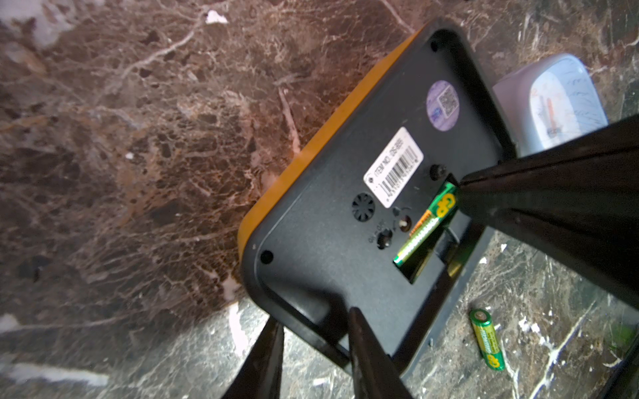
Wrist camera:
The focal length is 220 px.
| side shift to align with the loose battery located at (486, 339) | 0.14 meters to the right |
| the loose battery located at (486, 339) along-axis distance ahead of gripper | 0.05 meters |
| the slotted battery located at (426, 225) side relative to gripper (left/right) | right |
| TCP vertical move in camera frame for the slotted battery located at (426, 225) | up |
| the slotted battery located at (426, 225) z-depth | 0.11 meters |
